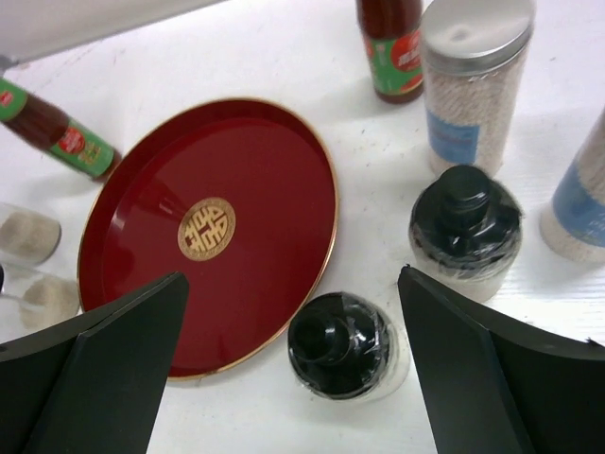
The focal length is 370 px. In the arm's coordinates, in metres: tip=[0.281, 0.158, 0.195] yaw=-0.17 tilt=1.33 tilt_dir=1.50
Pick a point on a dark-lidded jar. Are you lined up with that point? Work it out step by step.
Dark-lidded jar: pixel (347, 352)
Spot straight below the gripper: (335, 310)
Error right in the picture: about 0.006 m
Error up in the picture: about -0.021 m
Picture right, in the arm's axes = (cos(yaw), sin(yaw)) = (cos(-0.17), sin(-0.17)) = (0.986, -0.169)
Picture up, in the arm's axes = (-sin(yaw), cos(yaw)) = (0.169, 0.986)
Move = error right * picture right + error up * picture up = 0.006 * (0.986, -0.169) + (-0.021) * (0.169, 0.986) = (0.002, -0.022) m
Target = tip + move = (0.281, 0.158) + (0.002, -0.022) = (0.283, 0.136) m
Length of the move = sqrt(0.002^2 + (-0.022)^2) = 0.022 m
Lined up (within 0.02 m)? 0.022 >= 0.02, so no
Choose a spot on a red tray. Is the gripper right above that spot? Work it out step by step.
Red tray: pixel (223, 199)
Spot straight below the gripper: (335, 310)
Error right in the picture: about -0.149 m
Error up in the picture: about 0.156 m
Picture right, in the arm's axes = (cos(yaw), sin(yaw)) = (cos(-0.17), sin(-0.17)) = (0.986, -0.169)
Picture up, in the arm's axes = (-sin(yaw), cos(yaw)) = (0.169, 0.986)
Move = error right * picture right + error up * picture up = -0.149 * (0.986, -0.169) + 0.156 * (0.169, 0.986) = (-0.121, 0.179) m
Target = tip + move = (0.281, 0.158) + (-0.121, 0.179) = (0.160, 0.337) m
Length of the move = sqrt((-0.121)^2 + 0.179^2) = 0.216 m
Lined up (within 0.02 m)? 0.216 >= 0.02, so no
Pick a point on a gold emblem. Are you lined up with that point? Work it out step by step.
Gold emblem: pixel (206, 227)
Spot straight below the gripper: (335, 310)
Error right in the picture: about -0.167 m
Error up in the picture: about 0.126 m
Picture right, in the arm's axes = (cos(yaw), sin(yaw)) = (cos(-0.17), sin(-0.17)) = (0.986, -0.169)
Picture up, in the arm's axes = (-sin(yaw), cos(yaw)) = (0.169, 0.986)
Move = error right * picture right + error up * picture up = -0.167 * (0.986, -0.169) + 0.126 * (0.169, 0.986) = (-0.143, 0.152) m
Target = tip + move = (0.281, 0.158) + (-0.143, 0.152) = (0.138, 0.310) m
Length of the move = sqrt((-0.143)^2 + 0.152^2) = 0.209 m
Lined up (within 0.02 m)? 0.209 >= 0.02, so no
